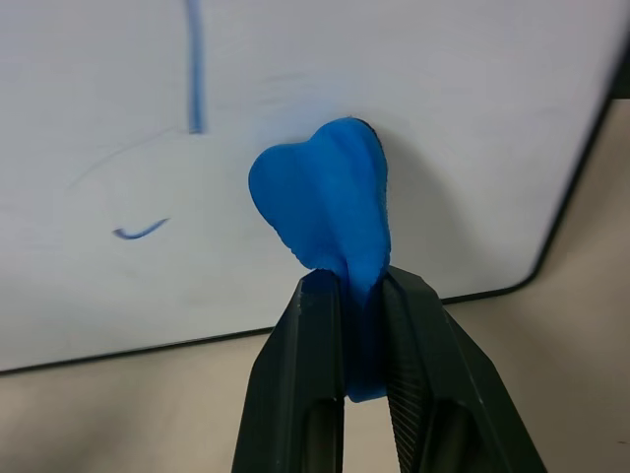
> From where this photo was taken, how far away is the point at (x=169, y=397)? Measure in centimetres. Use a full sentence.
The distance from the camera to the point at (x=169, y=397) is 17.0 cm.
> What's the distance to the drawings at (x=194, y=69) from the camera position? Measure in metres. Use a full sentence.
The drawings at (x=194, y=69) is at a depth of 0.090 m.
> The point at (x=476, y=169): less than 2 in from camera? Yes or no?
no
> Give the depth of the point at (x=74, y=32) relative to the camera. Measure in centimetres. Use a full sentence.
The point at (x=74, y=32) is at a depth of 8.1 cm.
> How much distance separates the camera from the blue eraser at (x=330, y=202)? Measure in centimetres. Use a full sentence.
The blue eraser at (x=330, y=202) sits 9.4 cm from the camera.
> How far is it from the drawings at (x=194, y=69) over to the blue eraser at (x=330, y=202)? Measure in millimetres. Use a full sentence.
The 3D distance between the drawings at (x=194, y=69) and the blue eraser at (x=330, y=202) comes to 45 mm.
